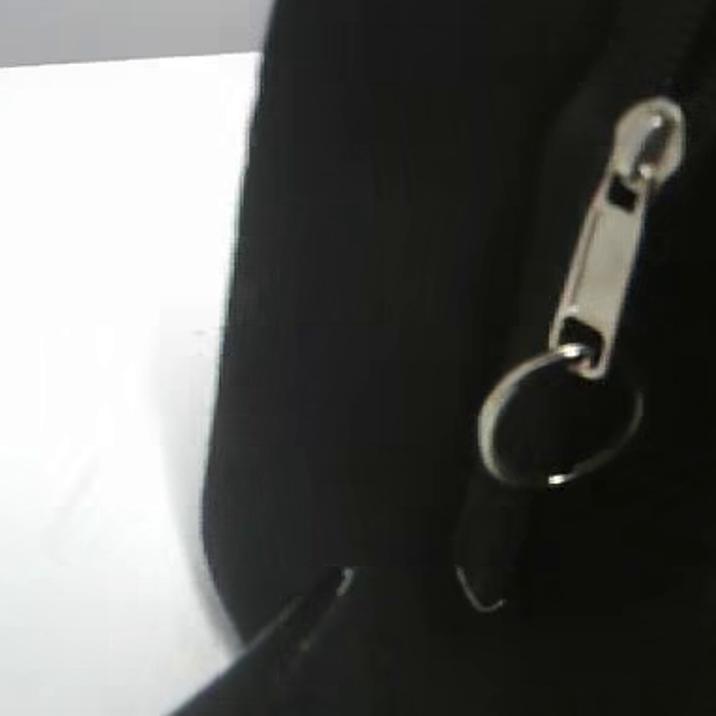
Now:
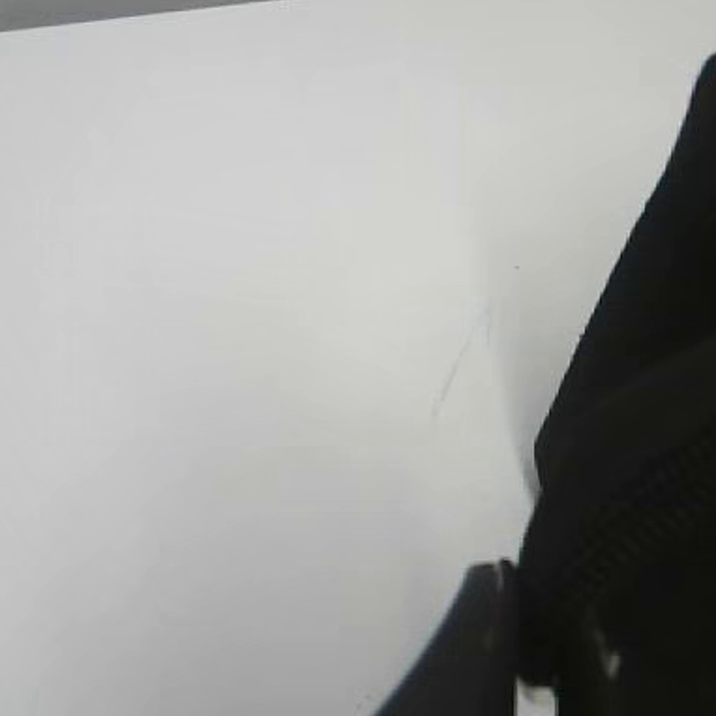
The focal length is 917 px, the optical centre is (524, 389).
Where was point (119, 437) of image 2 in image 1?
out of view
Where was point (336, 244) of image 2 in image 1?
out of view
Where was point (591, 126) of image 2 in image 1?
[216, 183]
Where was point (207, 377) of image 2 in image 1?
out of view
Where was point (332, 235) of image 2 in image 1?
out of view
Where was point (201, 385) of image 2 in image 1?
out of view
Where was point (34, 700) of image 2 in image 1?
out of view
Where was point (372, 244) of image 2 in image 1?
out of view
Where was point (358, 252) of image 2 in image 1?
out of view
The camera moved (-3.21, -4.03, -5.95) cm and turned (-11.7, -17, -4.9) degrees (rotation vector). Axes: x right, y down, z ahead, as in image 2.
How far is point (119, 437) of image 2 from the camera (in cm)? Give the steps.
Same point in image 1: out of view, so can't triangulate
Estimated depth: about 30.7 cm
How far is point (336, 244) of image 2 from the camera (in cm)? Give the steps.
Same point in image 1: out of view, so can't triangulate
Estimated depth: about 36.0 cm
